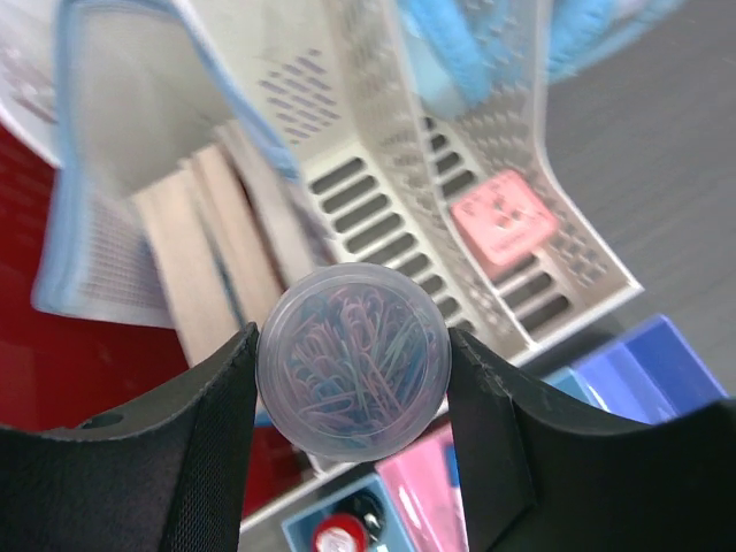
What's the distance to point x=430, y=521 from the camera position? A rough figure will do. Spell it out.
=> thirty-five centimetres
Let me know the depth of point x=319, y=139. A rough figure will do. Spell it out.
=> forty-one centimetres
Tell me how far into the scene point x=311, y=99 sits, measured from the camera. A rough figure will do. Spell it out.
=> thirty-six centimetres
Point x=445, y=181 — depth? A rough figure will do. Spell it out.
=> forty-two centimetres
How far apart, point to point, are point x=688, y=93 and point x=430, y=521? A rough figure will do. Spell it out.
=> forty-five centimetres
